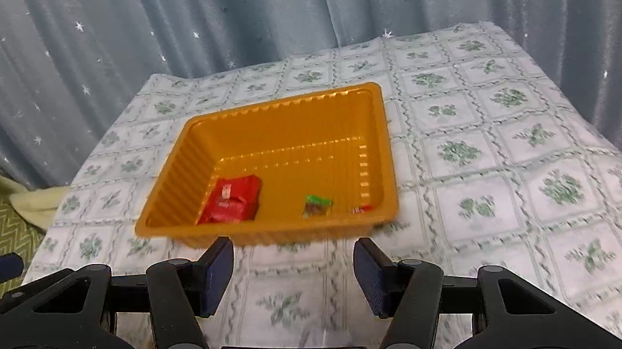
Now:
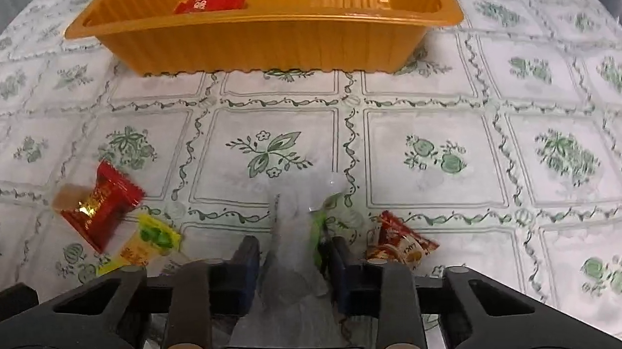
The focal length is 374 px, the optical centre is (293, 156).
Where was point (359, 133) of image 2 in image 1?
[339, 290]
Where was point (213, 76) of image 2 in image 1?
[243, 250]
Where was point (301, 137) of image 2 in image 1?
[302, 296]
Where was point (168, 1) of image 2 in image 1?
[202, 181]
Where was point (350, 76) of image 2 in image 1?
[335, 243]
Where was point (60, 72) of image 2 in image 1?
[129, 240]
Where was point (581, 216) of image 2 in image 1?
hidden
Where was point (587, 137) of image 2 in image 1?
[517, 261]
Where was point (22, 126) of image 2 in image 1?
hidden
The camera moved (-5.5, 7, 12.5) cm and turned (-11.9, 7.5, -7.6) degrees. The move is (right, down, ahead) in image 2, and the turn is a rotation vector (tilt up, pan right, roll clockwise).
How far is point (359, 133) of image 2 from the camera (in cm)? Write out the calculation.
In image 1: (339, 290)
Lens distortion: too large to triangulate
Depth by eye ≈ 22.9 cm
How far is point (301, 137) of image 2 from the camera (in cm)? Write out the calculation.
In image 1: (302, 296)
Lens distortion: too large to triangulate
Depth by eye ≈ 23.1 cm
